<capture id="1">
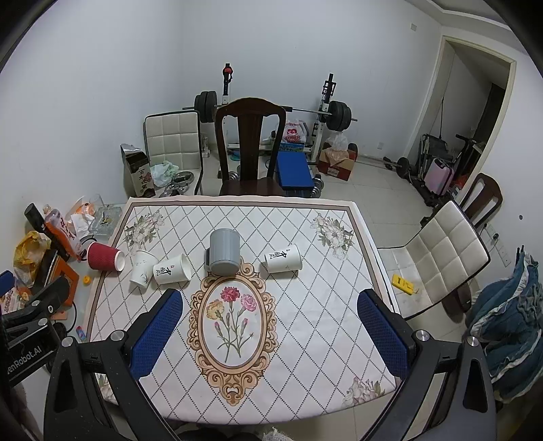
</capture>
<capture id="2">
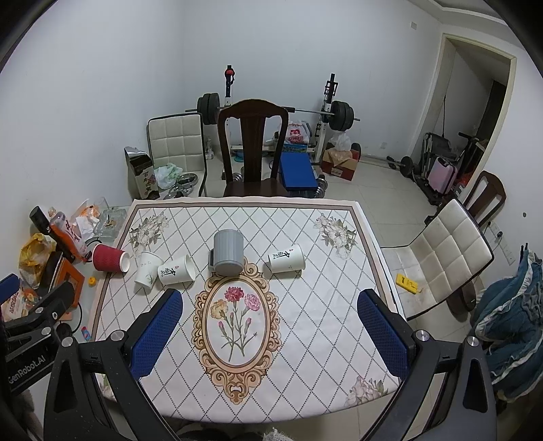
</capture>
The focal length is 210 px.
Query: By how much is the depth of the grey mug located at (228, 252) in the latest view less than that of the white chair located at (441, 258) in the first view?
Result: 28.7 cm
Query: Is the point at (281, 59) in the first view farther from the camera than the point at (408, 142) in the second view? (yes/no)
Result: No
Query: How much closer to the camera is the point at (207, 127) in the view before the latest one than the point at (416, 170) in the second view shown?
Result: 41.7 cm
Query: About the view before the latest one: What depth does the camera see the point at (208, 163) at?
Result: Around 213.5 cm
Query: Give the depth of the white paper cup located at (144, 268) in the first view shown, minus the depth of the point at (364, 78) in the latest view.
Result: -119.9 cm
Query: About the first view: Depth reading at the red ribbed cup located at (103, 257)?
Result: Around 44.9 cm
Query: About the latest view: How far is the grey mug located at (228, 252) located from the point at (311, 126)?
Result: Around 213.9 cm
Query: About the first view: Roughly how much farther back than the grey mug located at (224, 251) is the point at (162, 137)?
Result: Around 67.6 cm
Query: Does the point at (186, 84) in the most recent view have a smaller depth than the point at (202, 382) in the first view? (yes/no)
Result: No
